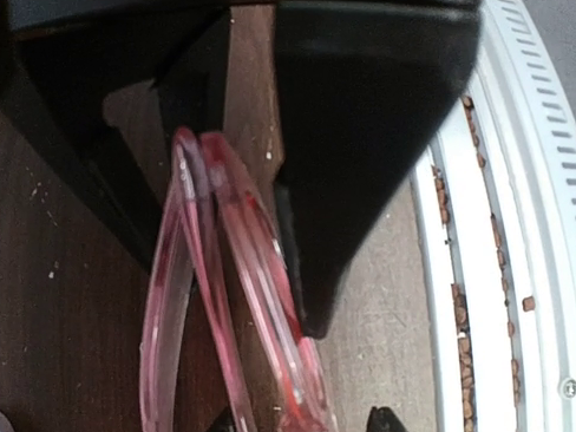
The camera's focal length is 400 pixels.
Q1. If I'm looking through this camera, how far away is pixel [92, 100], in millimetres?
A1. 68

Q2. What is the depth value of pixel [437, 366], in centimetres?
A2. 16.8

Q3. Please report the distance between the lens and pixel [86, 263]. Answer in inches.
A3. 7.0

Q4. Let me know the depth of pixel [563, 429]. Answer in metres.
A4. 0.154

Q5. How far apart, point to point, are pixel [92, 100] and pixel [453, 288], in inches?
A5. 6.8

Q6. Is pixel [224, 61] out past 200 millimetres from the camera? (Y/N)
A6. N

